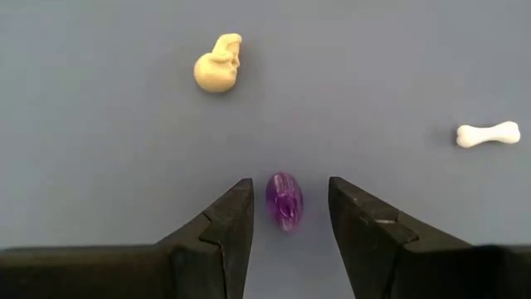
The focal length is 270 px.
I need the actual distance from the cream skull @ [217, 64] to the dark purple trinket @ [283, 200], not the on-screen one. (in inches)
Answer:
Best guess: 2.3 in.
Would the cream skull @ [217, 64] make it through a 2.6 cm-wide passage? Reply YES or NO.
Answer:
YES
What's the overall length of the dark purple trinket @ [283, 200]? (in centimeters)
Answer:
around 2.4 cm
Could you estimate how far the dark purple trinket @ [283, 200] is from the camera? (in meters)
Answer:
0.106 m or so.
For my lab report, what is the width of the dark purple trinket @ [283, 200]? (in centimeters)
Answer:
Around 1.4 cm, I'd say.
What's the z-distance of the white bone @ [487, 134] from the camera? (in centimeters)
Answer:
Estimated at 11.2 cm.
